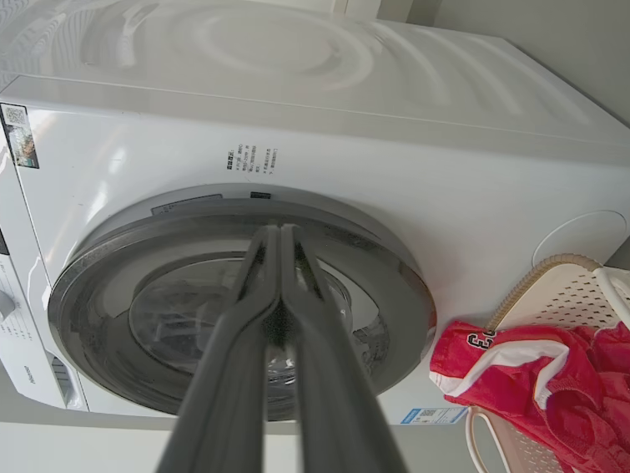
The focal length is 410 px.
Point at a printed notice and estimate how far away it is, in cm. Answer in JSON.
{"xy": [251, 158], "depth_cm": 41.3}
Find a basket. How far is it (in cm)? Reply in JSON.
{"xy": [573, 292], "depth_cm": 49.1}
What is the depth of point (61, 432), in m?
1.833
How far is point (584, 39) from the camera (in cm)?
61.5
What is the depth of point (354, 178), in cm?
42.7
